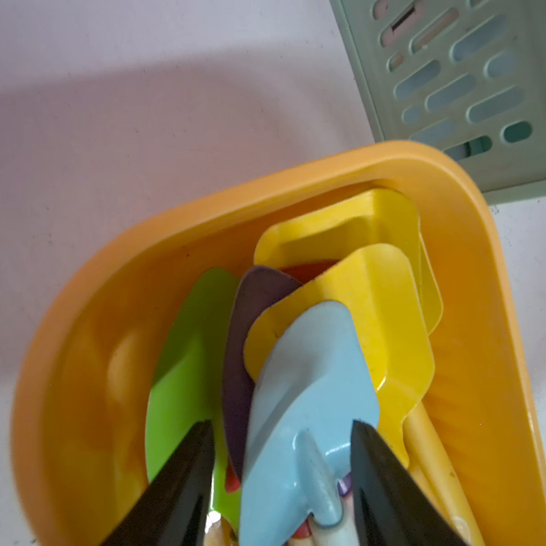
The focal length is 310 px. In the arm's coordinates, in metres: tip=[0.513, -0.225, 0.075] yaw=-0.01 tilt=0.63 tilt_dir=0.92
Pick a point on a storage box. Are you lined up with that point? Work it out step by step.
Storage box: at (409, 159)
Going straight down, the gripper lands at: (280, 441)
Gap right in the image ≈ 0.044 m
Gap up in the image ≈ 0.085 m
Image right, in the arm's axes = (cos(yaw), sin(yaw)) = (cos(-0.01), sin(-0.01)) = (1.000, -0.010)
Image up, in the arm's axes = (-sin(yaw), cos(yaw)) = (0.010, 1.000)
Move = gap right · image right + gap up · image up = 0.044 · (1.000, -0.010) + 0.085 · (0.010, 1.000) = (0.045, 0.085) m
New position = tip + move = (0.513, -0.225) + (0.045, 0.085) = (0.558, -0.140) m
Length of the move = √(0.045² + 0.085²) = 0.096 m
Lined up (within 0.02 m)? 0.096 ≥ 0.02, so no
